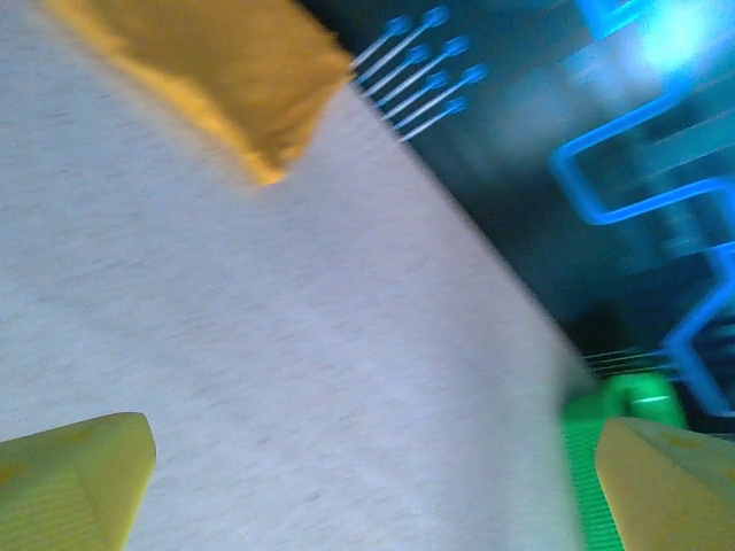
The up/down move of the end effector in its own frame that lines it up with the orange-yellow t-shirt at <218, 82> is 4.8 cm up.
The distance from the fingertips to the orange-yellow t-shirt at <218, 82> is 36.3 cm.
